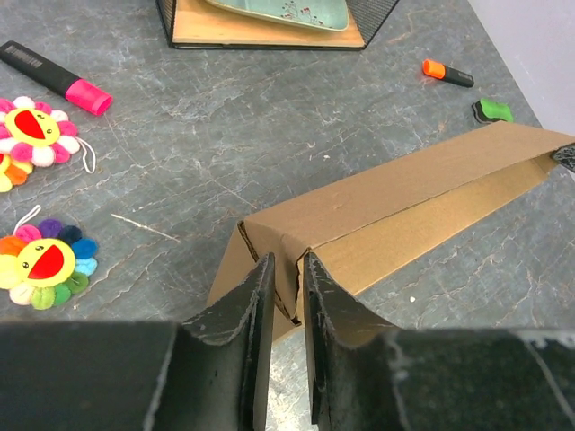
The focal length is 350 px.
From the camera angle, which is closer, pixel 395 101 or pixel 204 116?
pixel 204 116

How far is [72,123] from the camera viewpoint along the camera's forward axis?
0.342 metres

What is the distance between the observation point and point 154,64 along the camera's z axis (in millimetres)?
401

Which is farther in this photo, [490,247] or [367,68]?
[367,68]

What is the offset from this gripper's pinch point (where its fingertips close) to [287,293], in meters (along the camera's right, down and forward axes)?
(0.000, 0.015, 0.007)

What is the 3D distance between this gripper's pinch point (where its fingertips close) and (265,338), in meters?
0.054

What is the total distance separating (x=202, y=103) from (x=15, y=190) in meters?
0.203

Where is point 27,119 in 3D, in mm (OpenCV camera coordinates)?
(-233, -85, 305)

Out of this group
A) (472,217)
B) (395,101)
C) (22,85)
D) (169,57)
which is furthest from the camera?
(395,101)

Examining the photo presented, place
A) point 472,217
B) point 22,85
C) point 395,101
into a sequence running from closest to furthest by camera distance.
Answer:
point 472,217, point 22,85, point 395,101

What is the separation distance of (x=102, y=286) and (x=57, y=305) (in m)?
0.035

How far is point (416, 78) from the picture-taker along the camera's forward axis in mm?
573

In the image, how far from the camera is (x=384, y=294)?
40.7 cm

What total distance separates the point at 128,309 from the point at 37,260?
80 mm

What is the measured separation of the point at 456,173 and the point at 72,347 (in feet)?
0.713

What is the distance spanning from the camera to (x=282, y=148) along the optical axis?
42.6 centimetres

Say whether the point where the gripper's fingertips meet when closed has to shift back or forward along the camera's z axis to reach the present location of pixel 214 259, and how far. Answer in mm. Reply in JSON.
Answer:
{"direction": "forward", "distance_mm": 199}

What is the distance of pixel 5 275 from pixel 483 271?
527 millimetres

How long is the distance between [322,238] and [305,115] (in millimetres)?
334

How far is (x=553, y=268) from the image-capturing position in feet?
1.759

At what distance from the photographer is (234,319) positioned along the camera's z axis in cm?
8.1

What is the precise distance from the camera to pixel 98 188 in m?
0.332

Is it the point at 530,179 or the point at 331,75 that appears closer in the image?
the point at 530,179

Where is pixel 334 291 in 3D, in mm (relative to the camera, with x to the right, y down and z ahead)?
(12, 21, 100)

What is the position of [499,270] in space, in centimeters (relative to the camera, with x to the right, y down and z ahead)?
(29.2, 7.6, 49.1)

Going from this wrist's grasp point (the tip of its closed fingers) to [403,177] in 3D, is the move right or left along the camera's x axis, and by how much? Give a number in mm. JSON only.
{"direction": "right", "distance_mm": 68}

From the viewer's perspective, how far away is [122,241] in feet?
1.062
